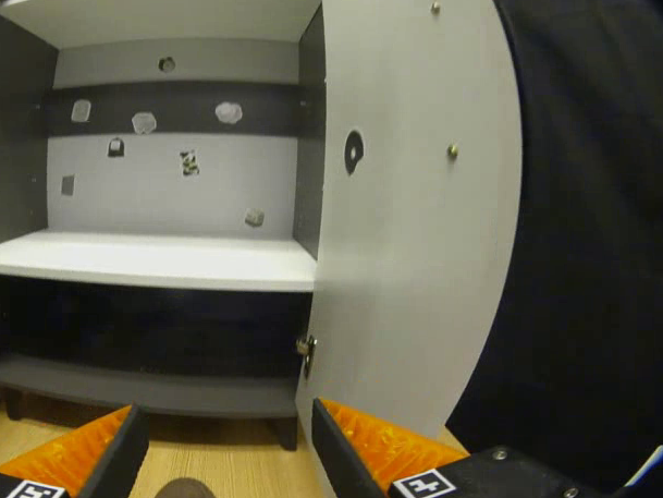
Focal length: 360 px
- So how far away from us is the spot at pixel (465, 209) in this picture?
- The camera is 0.170 m from the spot at pixel (465, 209).
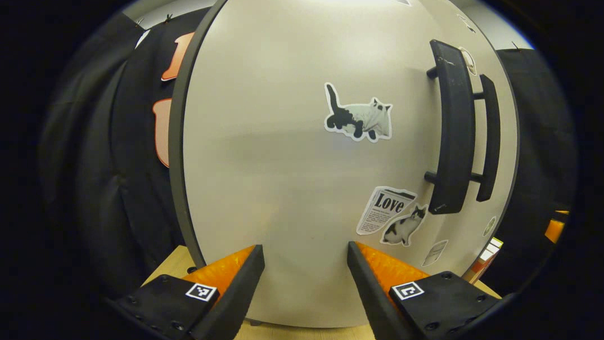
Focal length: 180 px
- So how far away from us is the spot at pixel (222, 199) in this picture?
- The camera is 0.148 m from the spot at pixel (222, 199).
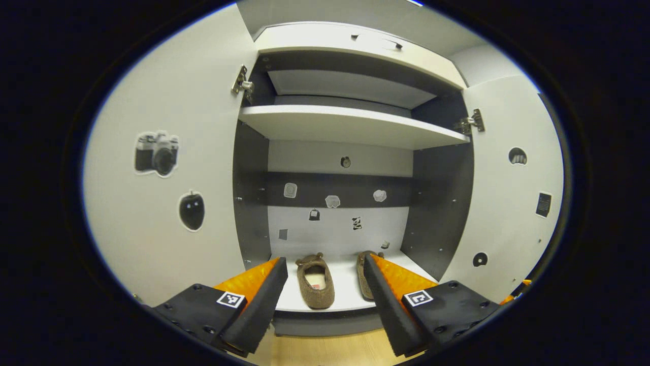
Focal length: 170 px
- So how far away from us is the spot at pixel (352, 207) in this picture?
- The camera is 0.529 m from the spot at pixel (352, 207).
